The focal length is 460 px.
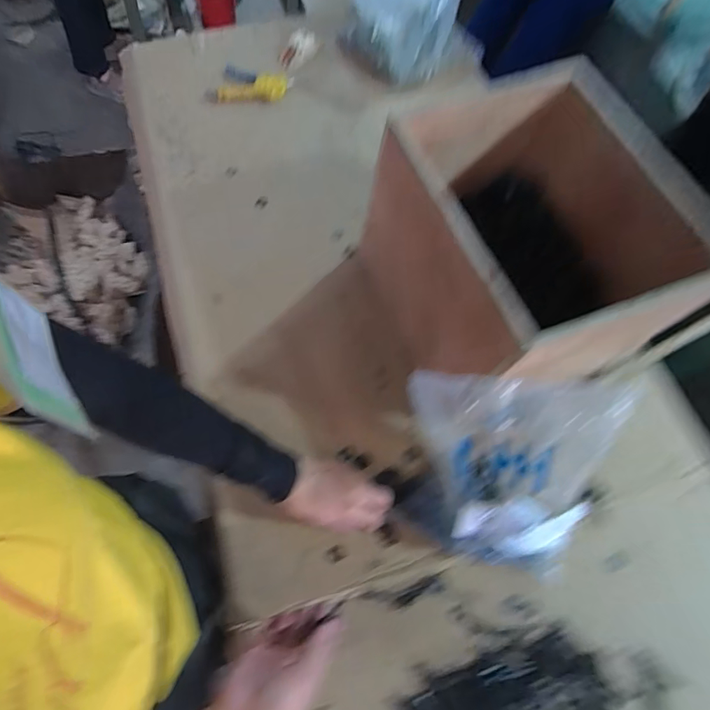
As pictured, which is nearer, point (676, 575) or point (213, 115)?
point (676, 575)

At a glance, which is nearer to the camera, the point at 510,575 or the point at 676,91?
the point at 510,575

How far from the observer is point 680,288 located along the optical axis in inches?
19.41

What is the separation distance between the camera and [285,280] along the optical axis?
0.727 m

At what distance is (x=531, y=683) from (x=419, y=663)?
0.419 feet

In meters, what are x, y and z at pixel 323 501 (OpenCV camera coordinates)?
(-0.040, 0.169, 0.505)

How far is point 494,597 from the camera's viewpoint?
0.568 metres

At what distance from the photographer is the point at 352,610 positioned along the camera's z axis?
0.530 metres

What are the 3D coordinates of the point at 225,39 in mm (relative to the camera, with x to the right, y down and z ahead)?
(-266, -613, 922)

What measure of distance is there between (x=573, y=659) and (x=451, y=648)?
5.54 inches

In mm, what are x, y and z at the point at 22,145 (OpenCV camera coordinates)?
(-1125, -695, 1446)

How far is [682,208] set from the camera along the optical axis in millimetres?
578

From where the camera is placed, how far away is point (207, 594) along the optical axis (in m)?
0.414

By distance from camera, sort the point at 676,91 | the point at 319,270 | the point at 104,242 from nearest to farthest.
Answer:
the point at 319,270 → the point at 676,91 → the point at 104,242

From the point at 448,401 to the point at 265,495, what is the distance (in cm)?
23.6

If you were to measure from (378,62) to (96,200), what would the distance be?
1247 millimetres

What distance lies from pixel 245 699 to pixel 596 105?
2.429 ft

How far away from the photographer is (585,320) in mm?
468

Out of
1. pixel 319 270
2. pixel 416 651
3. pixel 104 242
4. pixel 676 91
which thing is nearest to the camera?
pixel 416 651

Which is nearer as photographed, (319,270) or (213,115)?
(319,270)

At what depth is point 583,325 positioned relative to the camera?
469 mm

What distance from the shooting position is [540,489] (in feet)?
1.657

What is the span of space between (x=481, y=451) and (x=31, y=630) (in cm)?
47.0
